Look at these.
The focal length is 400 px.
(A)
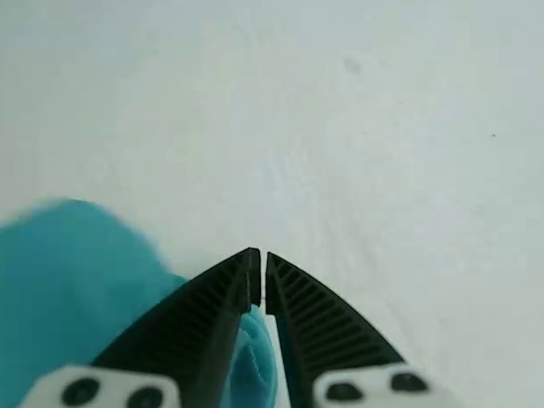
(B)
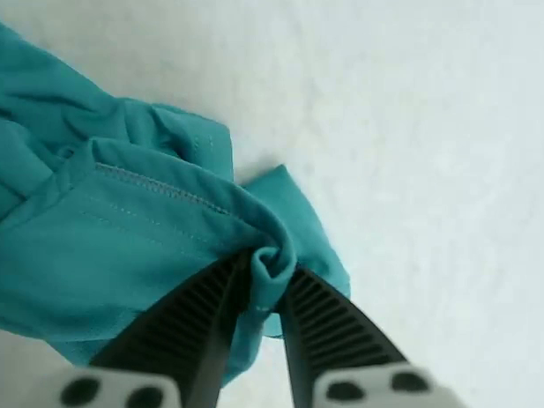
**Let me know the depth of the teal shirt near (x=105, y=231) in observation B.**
5.6 inches

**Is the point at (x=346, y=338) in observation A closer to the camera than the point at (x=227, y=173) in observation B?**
yes

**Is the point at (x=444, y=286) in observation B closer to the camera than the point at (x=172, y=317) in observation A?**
no

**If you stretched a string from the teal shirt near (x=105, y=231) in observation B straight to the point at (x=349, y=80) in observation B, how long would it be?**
4.4 inches

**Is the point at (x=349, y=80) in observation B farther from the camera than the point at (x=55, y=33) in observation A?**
no

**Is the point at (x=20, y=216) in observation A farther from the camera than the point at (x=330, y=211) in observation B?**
yes

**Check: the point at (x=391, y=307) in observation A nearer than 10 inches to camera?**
yes

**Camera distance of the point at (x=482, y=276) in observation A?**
6.3 inches

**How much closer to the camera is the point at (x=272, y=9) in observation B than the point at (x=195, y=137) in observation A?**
2.1 inches

